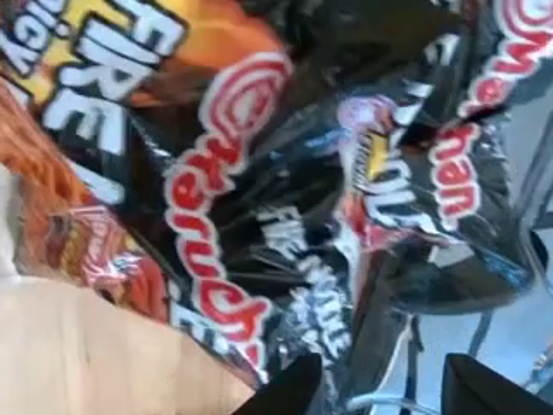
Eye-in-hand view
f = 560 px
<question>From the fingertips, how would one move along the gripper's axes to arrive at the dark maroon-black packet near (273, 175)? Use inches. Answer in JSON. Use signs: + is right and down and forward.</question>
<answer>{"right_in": -0.9, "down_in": -1.4, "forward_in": 0.9}</answer>
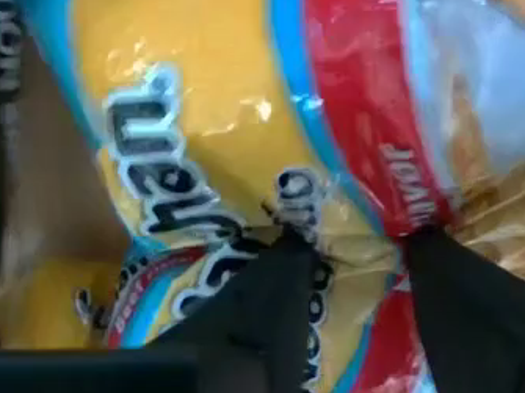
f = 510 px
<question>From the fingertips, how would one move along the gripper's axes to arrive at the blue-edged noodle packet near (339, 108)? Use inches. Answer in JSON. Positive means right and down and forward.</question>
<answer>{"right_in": -0.2, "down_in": -1.4, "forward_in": -0.8}</answer>
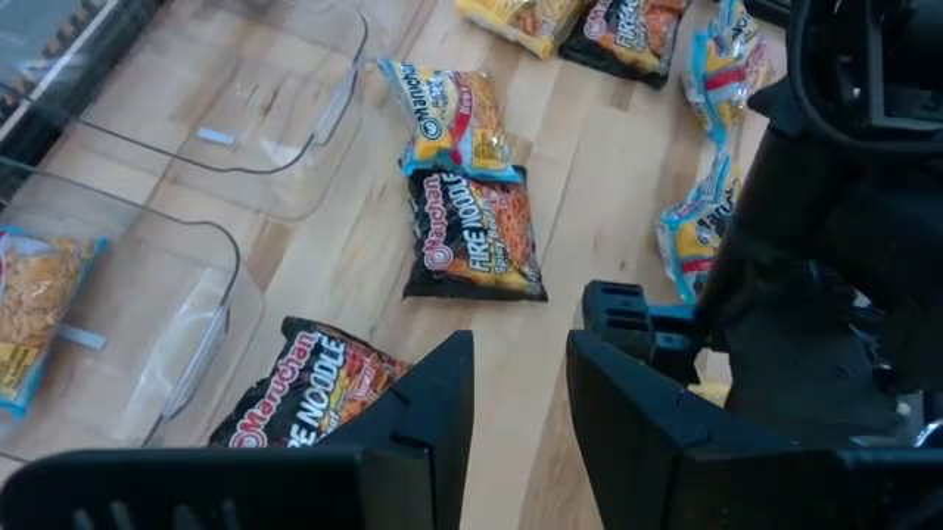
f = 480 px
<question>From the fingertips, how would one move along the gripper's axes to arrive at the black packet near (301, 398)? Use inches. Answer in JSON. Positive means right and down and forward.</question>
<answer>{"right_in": -5.2, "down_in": 5.7, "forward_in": 7.3}</answer>
